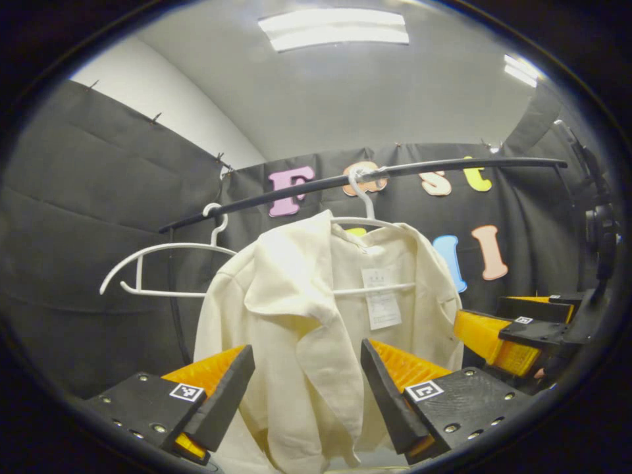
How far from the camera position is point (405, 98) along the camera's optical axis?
149.5 centimetres

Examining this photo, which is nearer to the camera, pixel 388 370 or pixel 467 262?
pixel 388 370

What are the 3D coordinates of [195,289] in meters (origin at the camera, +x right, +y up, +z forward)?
(-0.608, -0.307, 0.916)

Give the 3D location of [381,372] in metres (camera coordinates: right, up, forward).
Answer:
(0.039, -0.087, 0.092)

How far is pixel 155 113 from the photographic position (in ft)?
2.632

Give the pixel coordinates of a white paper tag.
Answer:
[380, 299]

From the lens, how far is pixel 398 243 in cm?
30.5

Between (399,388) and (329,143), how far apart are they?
8.268ft

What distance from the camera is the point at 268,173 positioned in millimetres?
1297

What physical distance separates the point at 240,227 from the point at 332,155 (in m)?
0.743

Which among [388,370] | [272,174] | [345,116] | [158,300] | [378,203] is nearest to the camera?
[388,370]

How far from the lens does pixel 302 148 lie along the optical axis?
2.298 metres

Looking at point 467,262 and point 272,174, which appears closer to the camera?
point 467,262

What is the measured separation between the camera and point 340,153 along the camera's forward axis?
3.933ft

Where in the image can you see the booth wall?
[101, 216]

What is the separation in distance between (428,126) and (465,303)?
210.4 centimetres

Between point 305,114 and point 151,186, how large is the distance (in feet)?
5.506

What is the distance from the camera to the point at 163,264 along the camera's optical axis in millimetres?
777

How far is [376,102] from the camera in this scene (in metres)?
1.615

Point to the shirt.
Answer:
(313,315)
